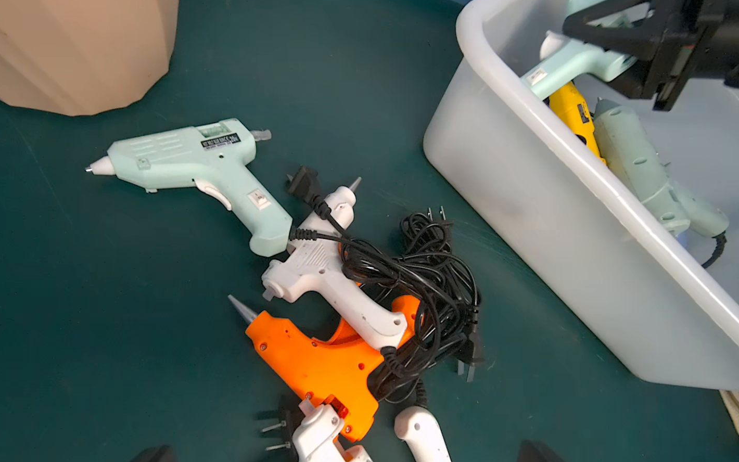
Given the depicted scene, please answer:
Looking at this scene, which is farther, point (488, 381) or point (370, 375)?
point (488, 381)

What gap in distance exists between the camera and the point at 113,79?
0.22 m

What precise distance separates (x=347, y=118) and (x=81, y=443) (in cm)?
29.6

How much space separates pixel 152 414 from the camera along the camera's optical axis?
197 mm

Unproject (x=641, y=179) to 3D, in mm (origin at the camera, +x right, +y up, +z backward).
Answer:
(264, 46, -362)

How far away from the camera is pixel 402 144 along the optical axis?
35.2cm

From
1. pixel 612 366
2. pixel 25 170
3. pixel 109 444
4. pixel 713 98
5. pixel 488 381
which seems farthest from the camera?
pixel 713 98

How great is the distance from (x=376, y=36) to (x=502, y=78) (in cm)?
20.2

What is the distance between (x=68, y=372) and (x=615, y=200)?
1.162ft

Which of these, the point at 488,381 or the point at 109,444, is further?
the point at 488,381

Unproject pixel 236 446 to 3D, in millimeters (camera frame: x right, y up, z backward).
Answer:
(-84, -126, -208)

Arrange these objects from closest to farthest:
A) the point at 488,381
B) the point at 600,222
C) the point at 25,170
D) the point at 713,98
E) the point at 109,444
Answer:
the point at 109,444, the point at 25,170, the point at 600,222, the point at 488,381, the point at 713,98

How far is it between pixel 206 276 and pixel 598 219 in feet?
0.94

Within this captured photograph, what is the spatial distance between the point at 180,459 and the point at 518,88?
0.30m

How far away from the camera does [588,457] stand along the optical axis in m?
0.30

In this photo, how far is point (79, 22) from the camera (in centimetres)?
17.6

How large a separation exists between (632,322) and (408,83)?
0.30 metres

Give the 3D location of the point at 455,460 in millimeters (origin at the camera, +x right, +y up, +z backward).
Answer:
(63, -162, -259)

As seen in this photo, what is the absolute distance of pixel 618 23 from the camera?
0.31 metres

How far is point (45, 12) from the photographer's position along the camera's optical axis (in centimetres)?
16.4

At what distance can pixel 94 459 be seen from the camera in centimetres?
18.0

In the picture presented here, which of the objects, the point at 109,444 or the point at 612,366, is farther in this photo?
the point at 612,366

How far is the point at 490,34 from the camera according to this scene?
0.946 feet
